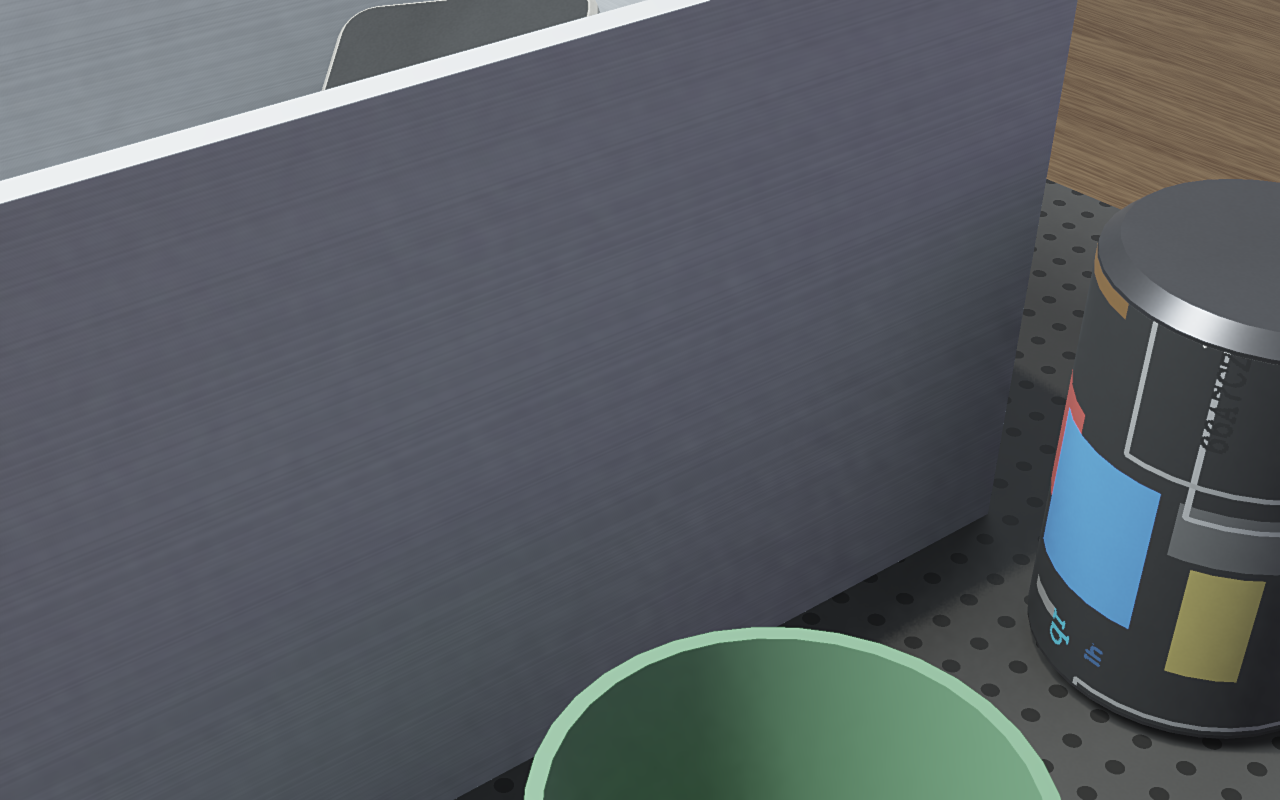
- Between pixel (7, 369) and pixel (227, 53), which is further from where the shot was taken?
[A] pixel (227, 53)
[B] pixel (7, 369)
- [A]
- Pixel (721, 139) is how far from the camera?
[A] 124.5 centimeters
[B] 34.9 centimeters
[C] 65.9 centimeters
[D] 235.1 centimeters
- [B]
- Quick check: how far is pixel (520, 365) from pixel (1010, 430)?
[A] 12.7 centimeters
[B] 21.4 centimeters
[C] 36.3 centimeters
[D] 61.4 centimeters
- [B]
